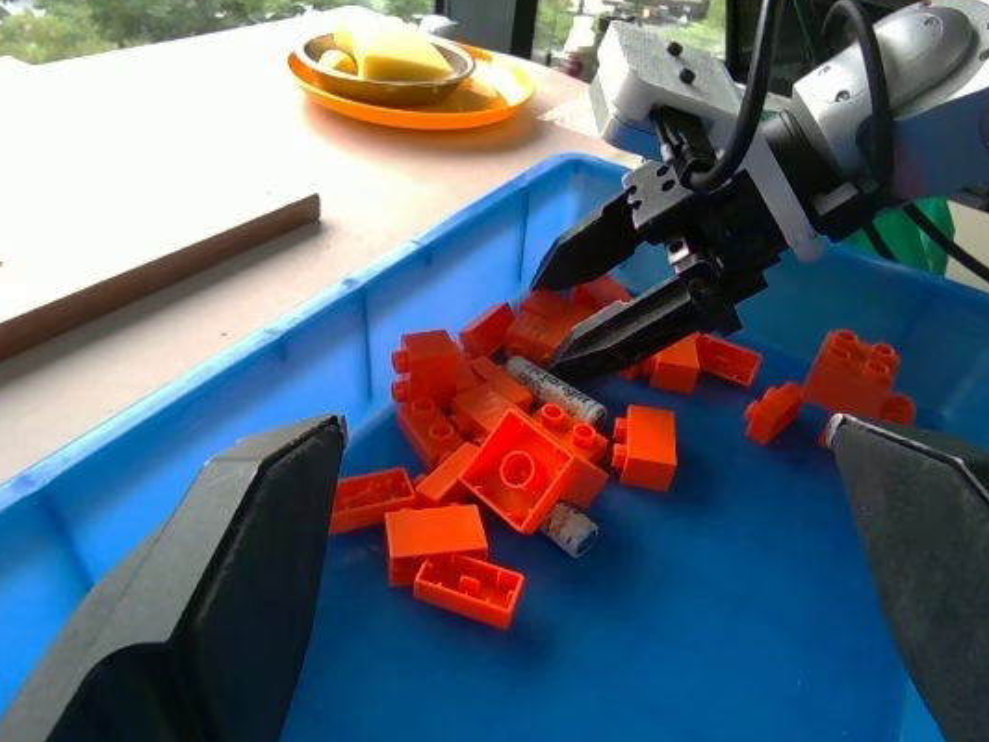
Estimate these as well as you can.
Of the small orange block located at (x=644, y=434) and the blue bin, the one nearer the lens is the blue bin.
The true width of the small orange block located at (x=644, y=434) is two centimetres.
